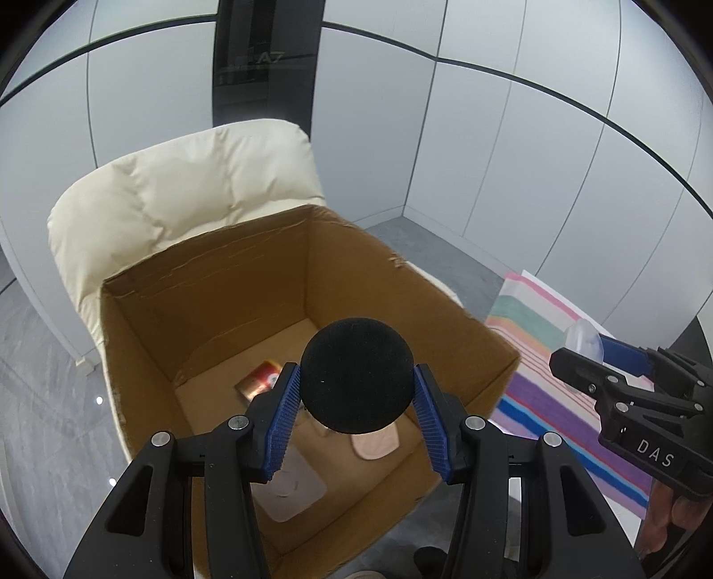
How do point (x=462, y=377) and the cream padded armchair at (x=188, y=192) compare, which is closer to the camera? That would be point (x=462, y=377).
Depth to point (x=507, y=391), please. Depth: 36.9 centimeters.
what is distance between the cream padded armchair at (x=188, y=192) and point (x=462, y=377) Just about 47.9 centimeters.
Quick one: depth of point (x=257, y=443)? I'd say 6.8 centimeters.
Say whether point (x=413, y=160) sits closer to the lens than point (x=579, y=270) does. no
